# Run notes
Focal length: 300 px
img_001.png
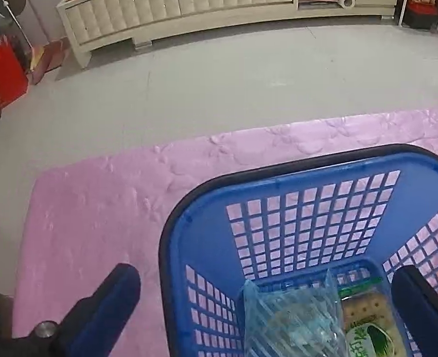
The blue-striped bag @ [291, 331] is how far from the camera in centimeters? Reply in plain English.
Its depth is about 17.9 centimeters.
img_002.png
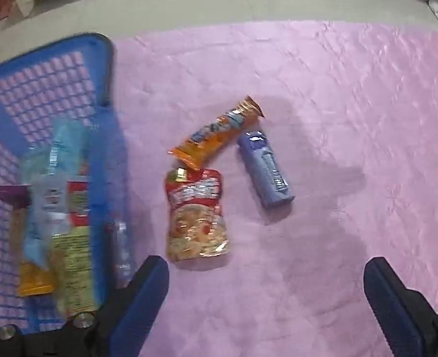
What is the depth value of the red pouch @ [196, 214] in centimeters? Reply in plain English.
That's 26.6 centimeters.
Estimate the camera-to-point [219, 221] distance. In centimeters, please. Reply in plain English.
Roughly 27.0 centimeters.
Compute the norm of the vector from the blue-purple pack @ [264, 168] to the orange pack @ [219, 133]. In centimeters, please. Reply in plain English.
roughly 5.9 centimeters
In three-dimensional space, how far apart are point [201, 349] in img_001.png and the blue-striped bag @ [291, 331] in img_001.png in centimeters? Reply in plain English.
Around 7.8 centimeters.
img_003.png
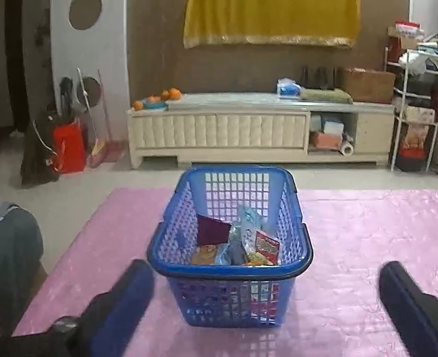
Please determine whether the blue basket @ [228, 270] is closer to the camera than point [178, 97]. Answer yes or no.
yes
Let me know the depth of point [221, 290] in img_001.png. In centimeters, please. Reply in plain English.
Somewhere near 20.1 centimeters.
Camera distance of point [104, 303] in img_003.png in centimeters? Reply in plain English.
Roughly 8.9 centimeters.
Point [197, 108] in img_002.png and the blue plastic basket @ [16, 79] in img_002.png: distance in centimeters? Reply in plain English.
20.5 centimeters or so.
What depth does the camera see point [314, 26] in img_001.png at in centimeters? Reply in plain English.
That's 126.4 centimeters.
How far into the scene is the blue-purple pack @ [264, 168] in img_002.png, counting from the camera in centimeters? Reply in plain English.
The blue-purple pack @ [264, 168] in img_002.png sits about 27.8 centimeters away.
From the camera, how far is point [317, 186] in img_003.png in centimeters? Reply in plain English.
The depth is 155.5 centimeters.
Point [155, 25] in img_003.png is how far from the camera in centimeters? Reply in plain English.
Approximately 179.1 centimeters.
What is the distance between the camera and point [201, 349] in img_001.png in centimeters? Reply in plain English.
Its depth is about 13.1 centimeters.
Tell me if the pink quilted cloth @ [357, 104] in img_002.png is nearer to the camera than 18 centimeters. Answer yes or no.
no
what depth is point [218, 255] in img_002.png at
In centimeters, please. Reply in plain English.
About 26.2 centimeters.
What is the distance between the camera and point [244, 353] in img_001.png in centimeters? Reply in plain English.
It's roughly 19.6 centimeters from the lens.
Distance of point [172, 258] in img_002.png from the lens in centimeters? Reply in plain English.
Around 25.9 centimeters.
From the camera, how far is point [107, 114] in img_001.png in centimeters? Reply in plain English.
Around 108.0 centimeters.
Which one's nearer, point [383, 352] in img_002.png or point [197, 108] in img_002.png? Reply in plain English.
The nearer one is point [383, 352] in img_002.png.
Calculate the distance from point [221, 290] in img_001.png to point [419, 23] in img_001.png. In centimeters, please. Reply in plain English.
Close to 169.8 centimeters.
